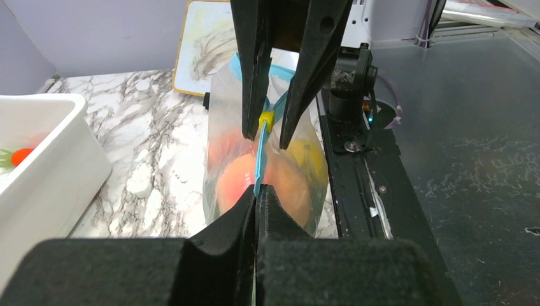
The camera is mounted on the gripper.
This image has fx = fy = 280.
Q1. How far is the surface at (256, 175) from where the picture was taken?
A1. It's about 14.6 cm away.

Q2. Which one is deeper in the image, the surface at (359, 147) or the surface at (93, 107)?
A2. The surface at (93, 107) is deeper.

Q3. distance from camera to the surface at (137, 87)?
A3. It's 70.3 cm away.

Q4. Say the depth of the surface at (67, 57).
A4. I'd say 78.3 cm.

Q5. What's the distance from my viewpoint to the surface at (26, 16)?
A5. Looks like 70.1 cm.

Q6. The surface at (519, 150) — depth?
A6. 45.7 cm.

Q7. Compute the norm of the vector from the surface at (137, 87) to the surface at (256, 175).
A7. Around 67.7 cm.

